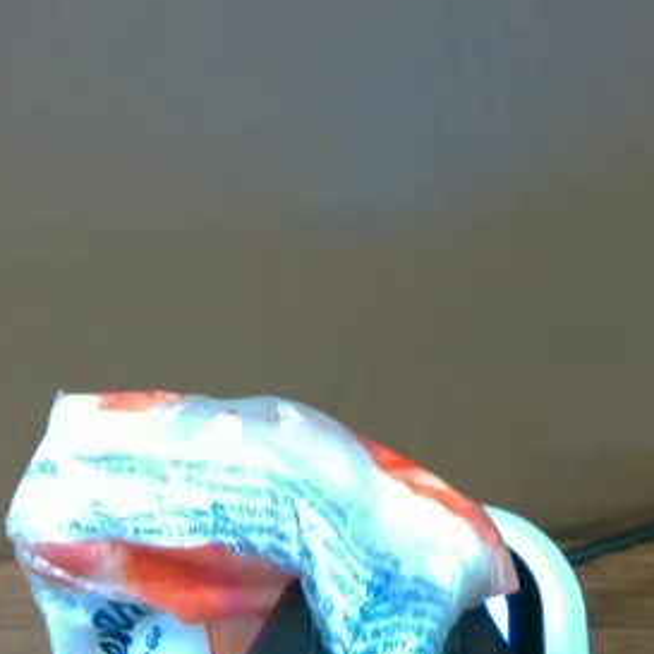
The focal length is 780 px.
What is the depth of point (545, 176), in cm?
19.2
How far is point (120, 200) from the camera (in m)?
0.211
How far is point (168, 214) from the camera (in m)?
0.212
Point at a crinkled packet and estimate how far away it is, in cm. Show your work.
Position in the image: (195, 499)
Edges: (30, 579), (514, 575)
Span in the image = √((514 − 30)² + (579 − 575)²) = 484 px
True span ≈ 6.4 cm
Distance from the camera = focal length × true span / span in the image = 780 × 6.4 / 484 = 10.3 cm
